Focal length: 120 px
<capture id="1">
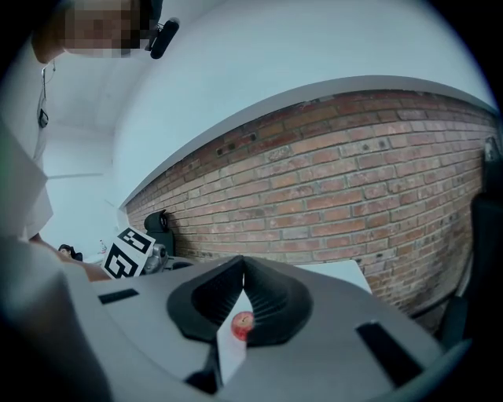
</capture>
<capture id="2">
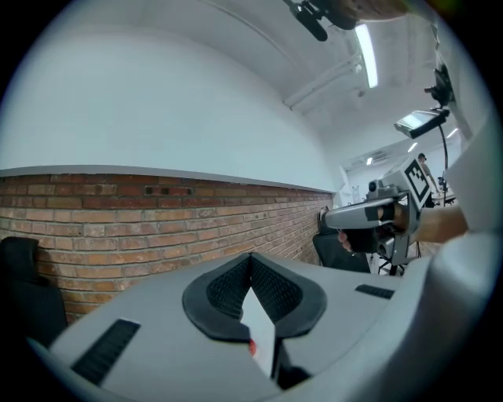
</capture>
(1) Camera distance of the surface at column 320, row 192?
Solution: That's 76.7 inches.
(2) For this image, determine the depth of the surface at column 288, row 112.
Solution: 58.7 inches from the camera.
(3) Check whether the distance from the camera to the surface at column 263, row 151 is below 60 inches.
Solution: Yep
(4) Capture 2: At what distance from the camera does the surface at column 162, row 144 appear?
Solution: The camera is 15.1 inches from the surface at column 162, row 144.
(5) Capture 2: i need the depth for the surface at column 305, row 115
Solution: Approximately 84.4 inches.
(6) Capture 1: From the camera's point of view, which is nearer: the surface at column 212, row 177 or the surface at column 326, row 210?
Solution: The surface at column 326, row 210 is closer to the camera.
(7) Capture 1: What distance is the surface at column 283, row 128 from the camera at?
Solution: Maybe 17.4 inches.
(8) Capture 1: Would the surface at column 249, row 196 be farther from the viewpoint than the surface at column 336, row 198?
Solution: Yep
